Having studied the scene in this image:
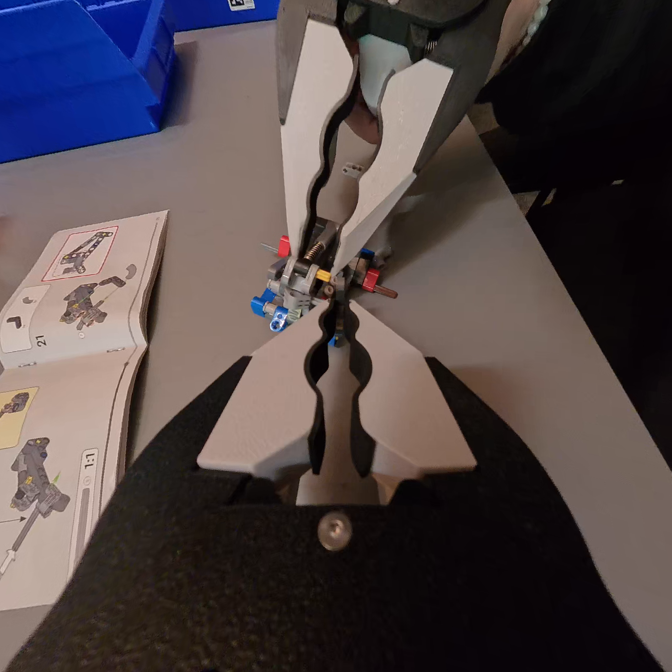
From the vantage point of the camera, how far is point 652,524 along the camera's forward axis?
0.430ft

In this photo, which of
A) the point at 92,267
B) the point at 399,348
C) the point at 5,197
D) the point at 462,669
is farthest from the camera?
the point at 5,197

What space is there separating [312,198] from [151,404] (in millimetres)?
159

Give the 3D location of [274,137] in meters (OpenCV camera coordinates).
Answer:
(-0.061, -0.201, 0.289)

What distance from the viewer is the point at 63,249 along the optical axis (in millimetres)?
245

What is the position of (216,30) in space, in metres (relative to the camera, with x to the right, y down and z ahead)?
(-0.199, -0.511, 0.478)

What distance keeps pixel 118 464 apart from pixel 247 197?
221 mm

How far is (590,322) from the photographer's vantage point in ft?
0.588

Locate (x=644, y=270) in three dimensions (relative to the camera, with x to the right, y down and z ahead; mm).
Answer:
(190, -40, 174)

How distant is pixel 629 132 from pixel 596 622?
31.6 cm

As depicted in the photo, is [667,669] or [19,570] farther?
[19,570]

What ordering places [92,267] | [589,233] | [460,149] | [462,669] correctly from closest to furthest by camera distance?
[462,669] < [589,233] < [92,267] < [460,149]

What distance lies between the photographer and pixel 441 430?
0.237 feet

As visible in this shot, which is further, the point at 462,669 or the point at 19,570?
the point at 19,570

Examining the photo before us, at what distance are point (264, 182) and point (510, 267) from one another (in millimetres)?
218

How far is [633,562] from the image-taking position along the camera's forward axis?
126 mm

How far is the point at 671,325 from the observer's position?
0.153 m

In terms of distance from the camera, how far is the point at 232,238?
0.236m

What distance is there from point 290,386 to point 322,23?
0.153 metres

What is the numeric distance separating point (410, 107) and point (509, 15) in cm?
8.3

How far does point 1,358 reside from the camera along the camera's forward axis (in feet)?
0.661

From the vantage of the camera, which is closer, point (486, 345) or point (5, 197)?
point (486, 345)

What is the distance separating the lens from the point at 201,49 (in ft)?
1.279
